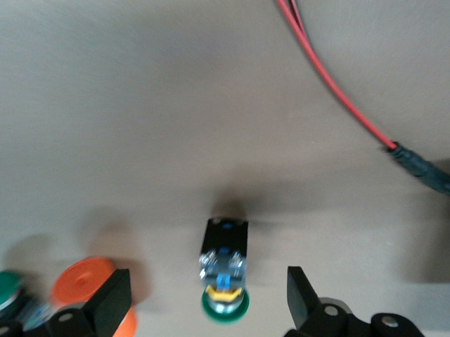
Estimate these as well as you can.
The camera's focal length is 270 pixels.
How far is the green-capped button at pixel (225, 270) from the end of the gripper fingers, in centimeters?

About 1.3 centimeters

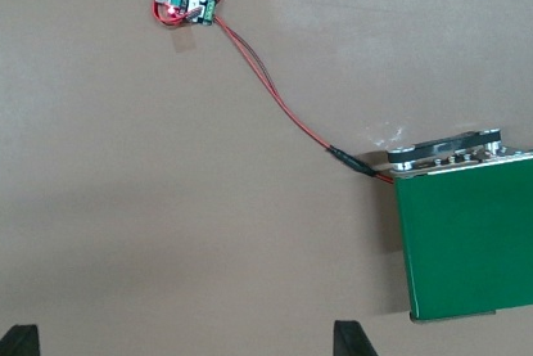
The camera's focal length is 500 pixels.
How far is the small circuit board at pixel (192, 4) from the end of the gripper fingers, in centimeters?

About 42.6 centimeters

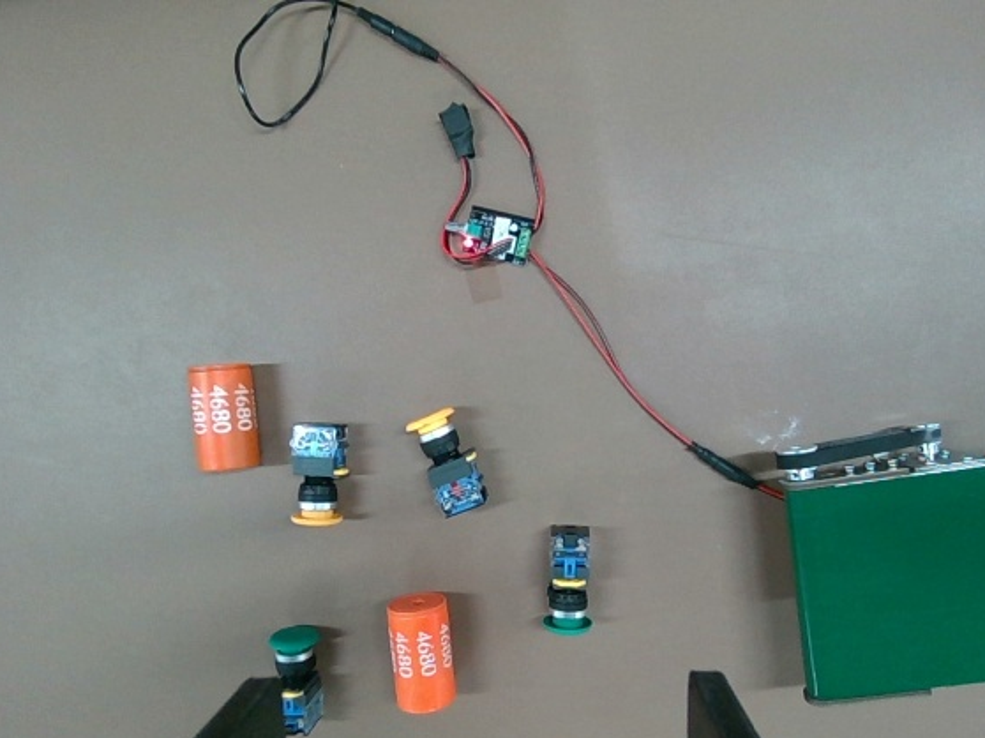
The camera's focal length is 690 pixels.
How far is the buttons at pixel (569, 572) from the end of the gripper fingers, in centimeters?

About 34.5 centimeters

